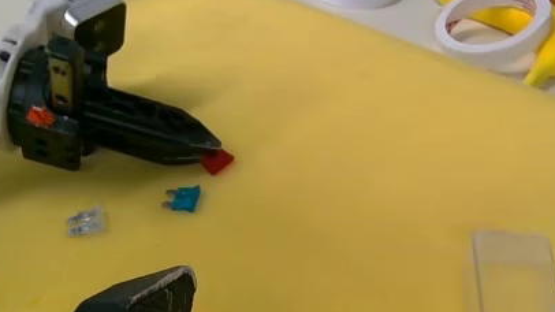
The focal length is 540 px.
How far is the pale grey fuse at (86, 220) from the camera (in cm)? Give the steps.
Real span ≈ 1.8 cm
Opposite edges: (67, 224), (104, 218)
Span in pixels = √((104 − 67)² + (224 − 218)²) = 37 px
Depth = focal length × real span ÷ span in pixels = 540 × 1.8 ÷ 37 = 26.3 cm
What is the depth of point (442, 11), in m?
0.44
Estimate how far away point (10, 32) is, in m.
0.26
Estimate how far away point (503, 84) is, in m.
0.39
